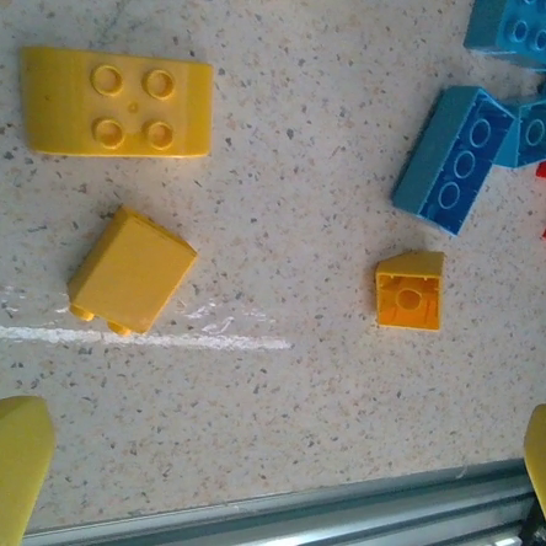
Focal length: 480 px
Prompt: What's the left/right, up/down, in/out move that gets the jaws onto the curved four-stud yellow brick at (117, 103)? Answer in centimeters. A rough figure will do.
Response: The curved four-stud yellow brick at (117, 103) is 5 cm to the left, 5 cm up and 9 cm forward.

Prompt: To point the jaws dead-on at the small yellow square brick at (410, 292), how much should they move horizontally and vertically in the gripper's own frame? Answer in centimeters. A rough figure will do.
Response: The in-plane displacement from the gripper axis to the small yellow square brick at (410, 292) amounts to 6 cm to the right and 5 cm down.

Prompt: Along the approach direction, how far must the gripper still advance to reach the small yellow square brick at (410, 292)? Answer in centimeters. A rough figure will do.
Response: Estimated 14 cm.

